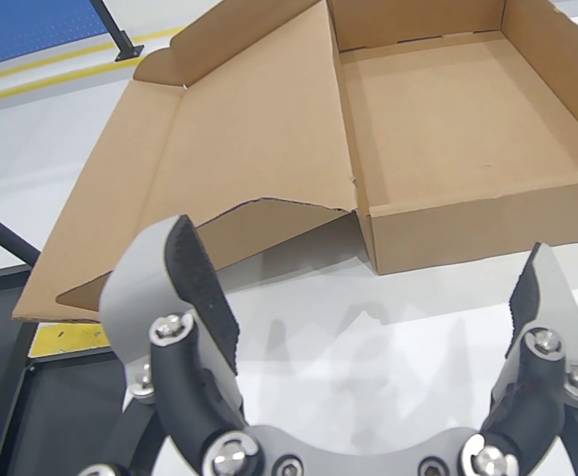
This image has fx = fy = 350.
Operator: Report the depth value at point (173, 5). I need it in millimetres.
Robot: about 1725 millimetres
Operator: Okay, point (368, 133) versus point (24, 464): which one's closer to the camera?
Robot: point (368, 133)
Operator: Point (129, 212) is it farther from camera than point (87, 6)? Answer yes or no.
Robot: no
